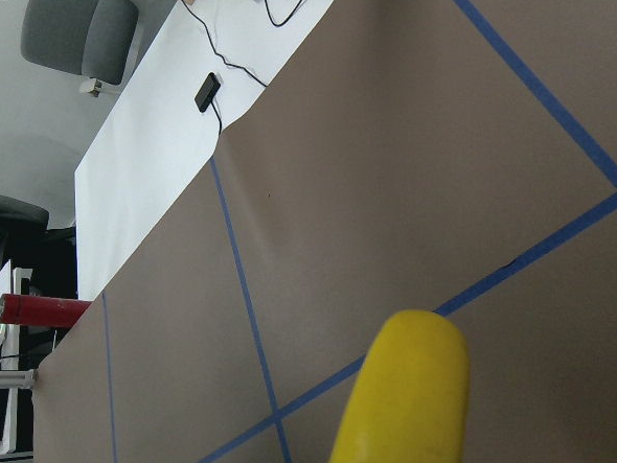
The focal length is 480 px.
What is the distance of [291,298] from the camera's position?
551mm

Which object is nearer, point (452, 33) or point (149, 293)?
point (452, 33)

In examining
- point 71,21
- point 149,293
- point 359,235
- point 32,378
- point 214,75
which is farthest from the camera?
point 71,21

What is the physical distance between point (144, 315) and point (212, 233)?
0.712ft

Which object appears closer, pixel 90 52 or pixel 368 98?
pixel 368 98

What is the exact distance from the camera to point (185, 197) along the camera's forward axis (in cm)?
78.0

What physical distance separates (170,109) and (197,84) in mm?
115

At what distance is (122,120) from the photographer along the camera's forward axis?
1359 mm

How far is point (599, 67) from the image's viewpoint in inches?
13.81

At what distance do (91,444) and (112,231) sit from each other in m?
0.559

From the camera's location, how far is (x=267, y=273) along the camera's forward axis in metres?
0.591

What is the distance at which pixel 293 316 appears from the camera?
544 millimetres

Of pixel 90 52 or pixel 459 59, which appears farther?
pixel 90 52

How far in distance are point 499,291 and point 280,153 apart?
33.7 centimetres

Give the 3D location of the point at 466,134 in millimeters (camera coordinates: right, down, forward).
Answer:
(140, -86, 423)

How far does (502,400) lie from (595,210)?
6.07 inches

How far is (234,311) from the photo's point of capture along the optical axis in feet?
2.049

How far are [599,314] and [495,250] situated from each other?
0.088 meters

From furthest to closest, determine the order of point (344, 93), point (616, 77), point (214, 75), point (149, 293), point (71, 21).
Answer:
point (71, 21) → point (214, 75) → point (149, 293) → point (344, 93) → point (616, 77)

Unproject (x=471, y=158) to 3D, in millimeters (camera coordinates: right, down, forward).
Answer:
(141, -63, 415)

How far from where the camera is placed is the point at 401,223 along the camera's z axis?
45.8 centimetres

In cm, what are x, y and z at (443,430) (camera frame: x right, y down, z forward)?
(4.2, 6.2, 14.9)

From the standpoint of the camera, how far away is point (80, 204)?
58.56 inches
